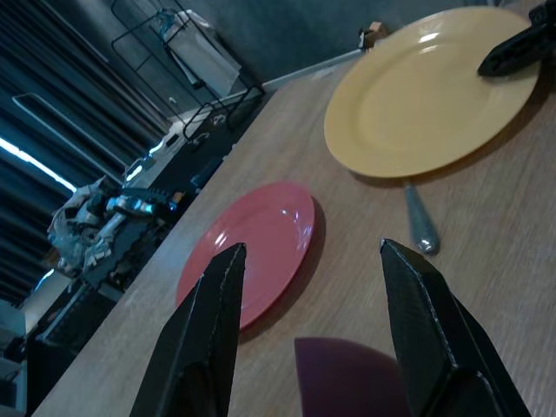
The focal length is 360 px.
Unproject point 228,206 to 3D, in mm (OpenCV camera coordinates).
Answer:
(-81, -2, 541)

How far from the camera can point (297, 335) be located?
298 millimetres

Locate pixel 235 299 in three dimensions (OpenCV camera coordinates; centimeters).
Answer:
(-1.2, 2.4, 9.3)

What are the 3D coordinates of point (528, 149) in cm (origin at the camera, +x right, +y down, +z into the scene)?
(18.1, -4.3, 26.5)

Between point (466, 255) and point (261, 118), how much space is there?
514 mm

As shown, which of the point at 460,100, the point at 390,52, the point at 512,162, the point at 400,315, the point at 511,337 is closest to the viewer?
the point at 400,315

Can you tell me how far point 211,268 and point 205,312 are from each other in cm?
1.8

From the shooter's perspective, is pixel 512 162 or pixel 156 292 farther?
pixel 156 292

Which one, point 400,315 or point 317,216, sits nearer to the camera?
point 400,315

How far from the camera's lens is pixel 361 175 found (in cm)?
37.3

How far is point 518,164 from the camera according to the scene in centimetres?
26.3

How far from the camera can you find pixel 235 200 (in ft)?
1.76

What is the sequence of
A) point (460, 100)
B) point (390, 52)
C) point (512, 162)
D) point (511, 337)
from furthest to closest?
1. point (390, 52)
2. point (460, 100)
3. point (512, 162)
4. point (511, 337)

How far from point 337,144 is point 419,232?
0.16 m

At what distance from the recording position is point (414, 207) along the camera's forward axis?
297 millimetres

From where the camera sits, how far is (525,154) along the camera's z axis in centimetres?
26.5

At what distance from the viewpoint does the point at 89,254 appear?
1.61 m

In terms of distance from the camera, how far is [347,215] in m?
0.35

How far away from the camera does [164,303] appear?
48.1cm

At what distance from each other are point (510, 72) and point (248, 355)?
337 millimetres

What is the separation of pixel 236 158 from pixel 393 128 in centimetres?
32.8

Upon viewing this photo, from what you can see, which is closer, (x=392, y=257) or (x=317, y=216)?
(x=392, y=257)
